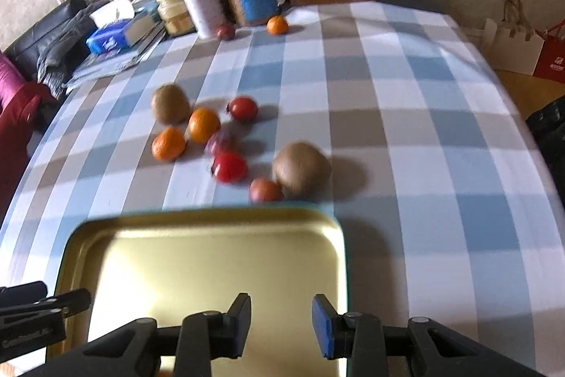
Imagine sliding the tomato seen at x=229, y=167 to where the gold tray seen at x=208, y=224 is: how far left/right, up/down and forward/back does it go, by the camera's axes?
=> 1.9 centimetres left, 5.9 centimetres down, 1.2 centimetres back
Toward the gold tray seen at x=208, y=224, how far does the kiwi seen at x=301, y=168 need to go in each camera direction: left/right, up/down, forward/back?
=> 9.1 centimetres left, 5.0 centimetres down, 2.7 centimetres forward
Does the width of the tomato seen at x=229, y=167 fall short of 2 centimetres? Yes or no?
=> No
